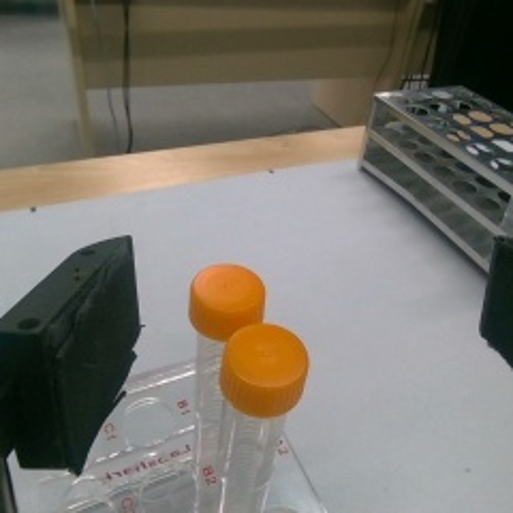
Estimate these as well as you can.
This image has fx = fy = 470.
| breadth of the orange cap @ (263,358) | 0.7 inches |
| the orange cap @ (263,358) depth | 4.3 inches |
